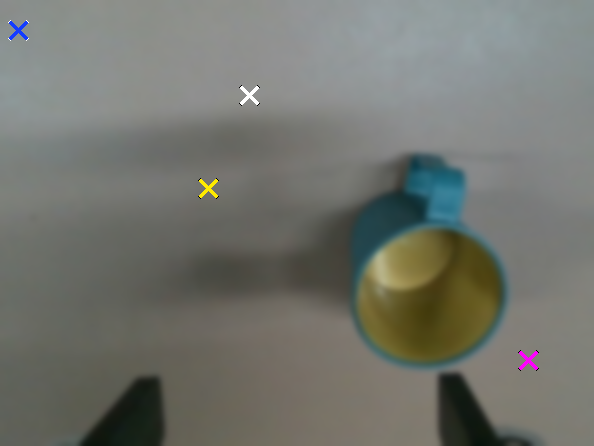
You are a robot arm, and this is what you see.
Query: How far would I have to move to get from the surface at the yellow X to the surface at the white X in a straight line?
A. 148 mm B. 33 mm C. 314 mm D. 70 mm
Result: D.
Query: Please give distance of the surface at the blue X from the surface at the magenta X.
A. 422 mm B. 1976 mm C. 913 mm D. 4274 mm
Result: A.
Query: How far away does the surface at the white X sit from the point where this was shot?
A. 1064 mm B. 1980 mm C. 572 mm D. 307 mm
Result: D.
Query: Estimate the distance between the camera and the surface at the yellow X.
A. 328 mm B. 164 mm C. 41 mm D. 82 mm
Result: A.
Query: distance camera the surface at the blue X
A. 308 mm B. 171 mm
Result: A.
